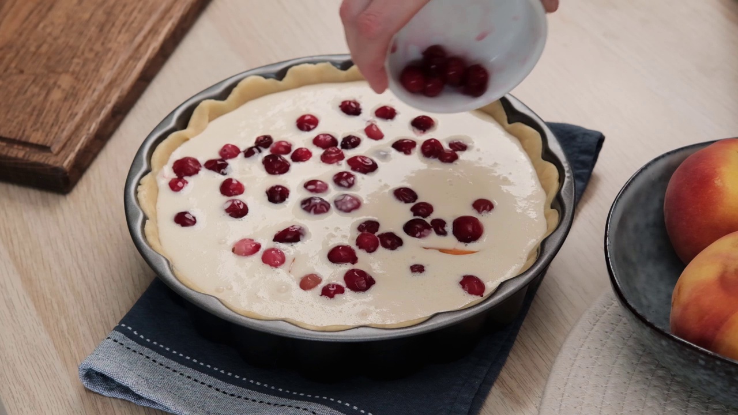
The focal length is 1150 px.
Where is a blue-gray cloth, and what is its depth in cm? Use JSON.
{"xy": [249, 389], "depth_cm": 63.2}
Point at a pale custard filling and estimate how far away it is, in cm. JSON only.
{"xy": [395, 170], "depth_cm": 72.6}
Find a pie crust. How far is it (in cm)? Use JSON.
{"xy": [323, 78], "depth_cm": 78.7}
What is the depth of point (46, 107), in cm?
77.6
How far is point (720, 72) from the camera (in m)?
0.82
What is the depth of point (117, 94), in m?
0.79
